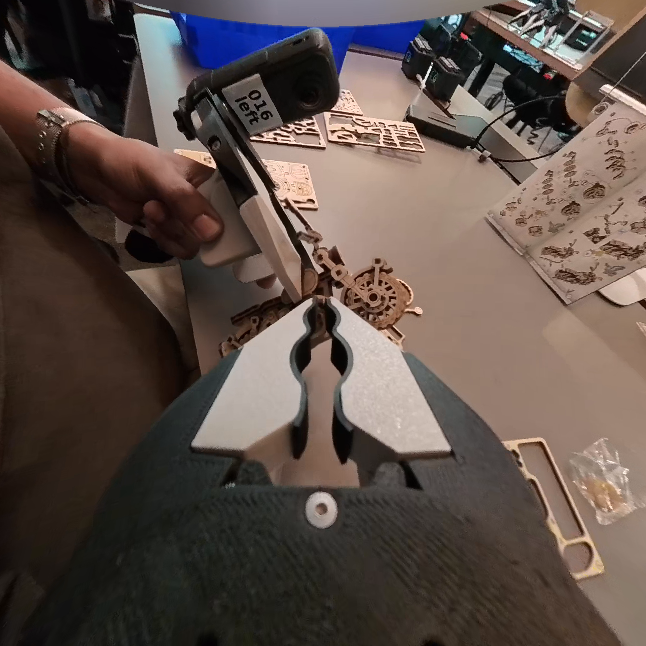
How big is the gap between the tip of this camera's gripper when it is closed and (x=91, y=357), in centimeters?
16.1

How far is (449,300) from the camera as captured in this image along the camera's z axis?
1.012 feet

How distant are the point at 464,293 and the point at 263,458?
0.32 meters

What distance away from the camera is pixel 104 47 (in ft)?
2.58

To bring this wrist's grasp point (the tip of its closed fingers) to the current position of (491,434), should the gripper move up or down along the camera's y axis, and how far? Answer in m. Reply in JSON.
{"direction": "down", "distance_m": 0.042}

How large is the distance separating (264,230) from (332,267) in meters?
0.04

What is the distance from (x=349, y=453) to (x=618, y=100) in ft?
1.65

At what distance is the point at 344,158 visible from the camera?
41.4cm

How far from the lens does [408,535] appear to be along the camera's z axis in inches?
1.84

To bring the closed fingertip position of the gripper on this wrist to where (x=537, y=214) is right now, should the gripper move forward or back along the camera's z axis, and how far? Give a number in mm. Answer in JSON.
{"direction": "forward", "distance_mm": 215}

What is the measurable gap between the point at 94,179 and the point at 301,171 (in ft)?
0.79

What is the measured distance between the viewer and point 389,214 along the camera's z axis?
1.201 ft

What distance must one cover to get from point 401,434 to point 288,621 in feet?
0.13

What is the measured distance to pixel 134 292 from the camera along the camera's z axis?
0.24 metres

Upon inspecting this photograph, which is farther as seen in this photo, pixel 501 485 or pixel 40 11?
pixel 40 11

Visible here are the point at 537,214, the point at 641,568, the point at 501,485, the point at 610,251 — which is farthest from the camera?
the point at 537,214

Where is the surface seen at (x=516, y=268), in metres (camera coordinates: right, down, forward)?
(0.265, -0.074, 0.370)

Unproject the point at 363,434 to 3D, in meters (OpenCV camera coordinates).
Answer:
(0.010, 0.028, 0.068)

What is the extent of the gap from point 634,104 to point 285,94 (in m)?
0.40

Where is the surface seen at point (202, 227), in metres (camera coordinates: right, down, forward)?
(-0.076, -0.060, 0.171)

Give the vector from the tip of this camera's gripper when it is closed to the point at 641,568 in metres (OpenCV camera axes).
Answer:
(0.242, 0.201, 0.053)

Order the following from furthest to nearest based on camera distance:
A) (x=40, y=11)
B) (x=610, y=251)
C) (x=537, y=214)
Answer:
(x=40, y=11), (x=537, y=214), (x=610, y=251)

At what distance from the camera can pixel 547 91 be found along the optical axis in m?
1.52

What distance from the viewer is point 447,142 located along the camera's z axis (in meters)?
0.53

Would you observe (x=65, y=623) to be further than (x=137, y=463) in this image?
No

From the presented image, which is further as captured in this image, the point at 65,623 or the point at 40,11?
the point at 40,11

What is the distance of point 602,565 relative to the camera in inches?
7.79
